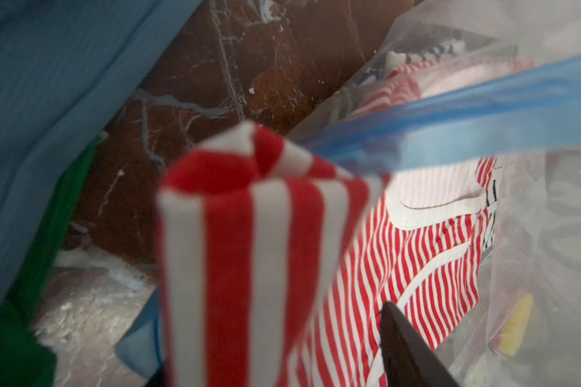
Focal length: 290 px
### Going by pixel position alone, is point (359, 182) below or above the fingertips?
above

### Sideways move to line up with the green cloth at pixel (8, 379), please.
left 74 mm

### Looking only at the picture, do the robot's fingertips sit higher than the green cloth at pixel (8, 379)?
yes

